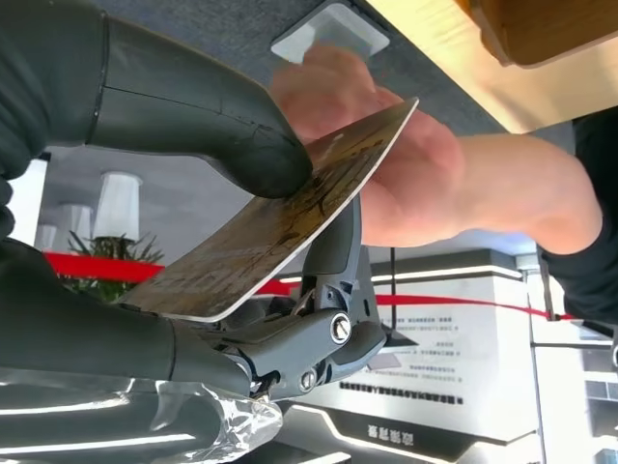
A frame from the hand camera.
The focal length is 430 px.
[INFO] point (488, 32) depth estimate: 0.156 m
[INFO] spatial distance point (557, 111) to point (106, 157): 2.613 m
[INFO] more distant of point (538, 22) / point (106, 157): point (106, 157)
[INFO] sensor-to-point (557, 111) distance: 0.458 m
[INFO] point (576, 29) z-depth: 0.148 m
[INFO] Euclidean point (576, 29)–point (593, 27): 0.005 m
